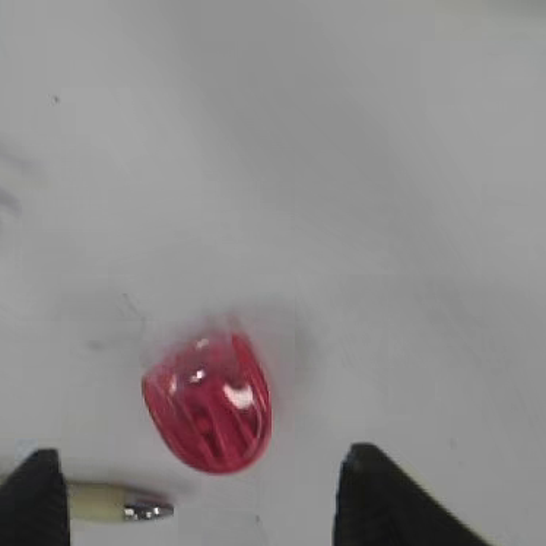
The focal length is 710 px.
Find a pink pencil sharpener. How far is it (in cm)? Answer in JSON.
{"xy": [208, 400], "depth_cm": 22.5}
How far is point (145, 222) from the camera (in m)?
0.227
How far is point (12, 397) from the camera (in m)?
0.244
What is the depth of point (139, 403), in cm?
24.3
